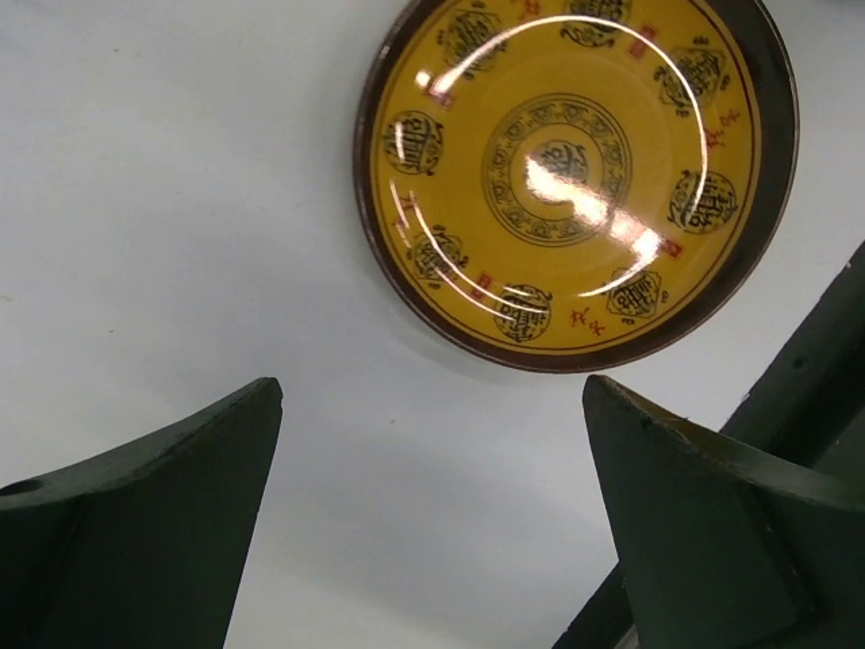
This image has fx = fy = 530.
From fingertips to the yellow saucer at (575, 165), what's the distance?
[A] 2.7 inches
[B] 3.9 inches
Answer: [B] 3.9 inches
